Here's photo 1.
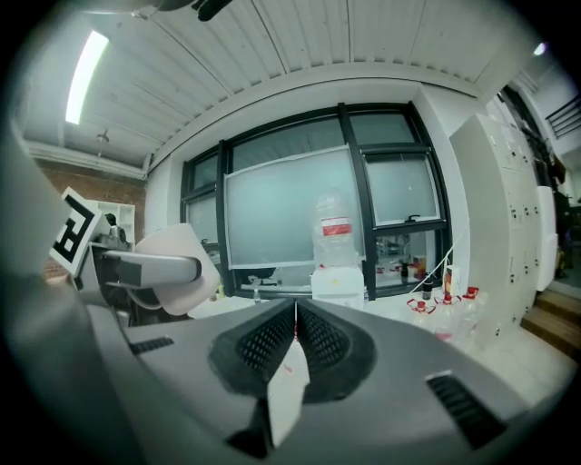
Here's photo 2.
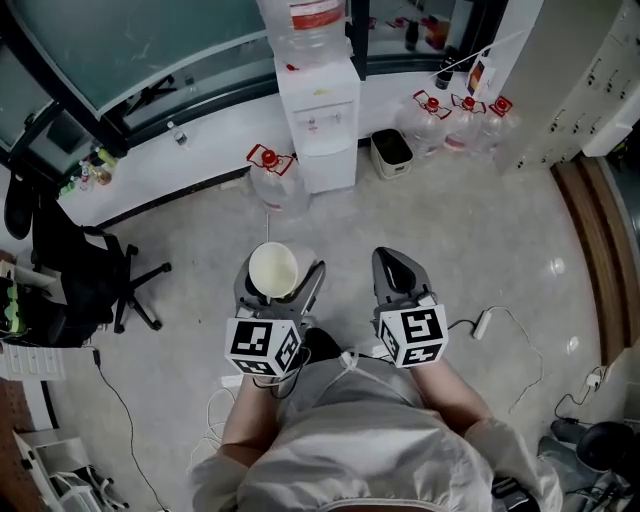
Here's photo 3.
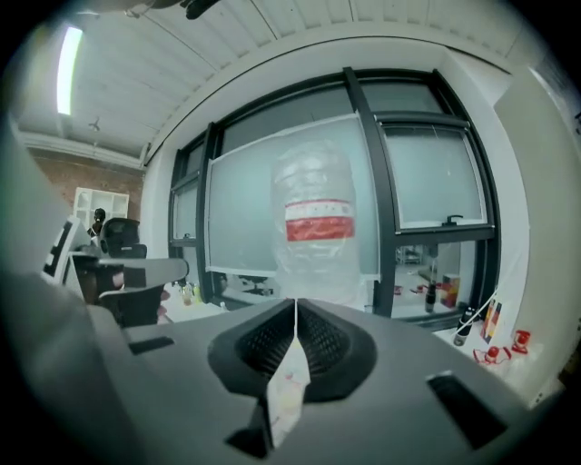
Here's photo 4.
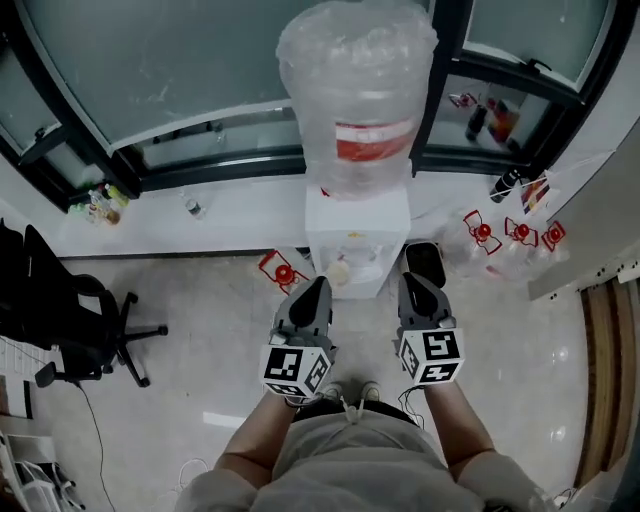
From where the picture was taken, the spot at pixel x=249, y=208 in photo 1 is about 5.2 ft away.
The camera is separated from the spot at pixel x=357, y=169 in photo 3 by 2.7 ft.
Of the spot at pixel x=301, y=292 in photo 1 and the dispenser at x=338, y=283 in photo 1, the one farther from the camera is the spot at pixel x=301, y=292 in photo 1.
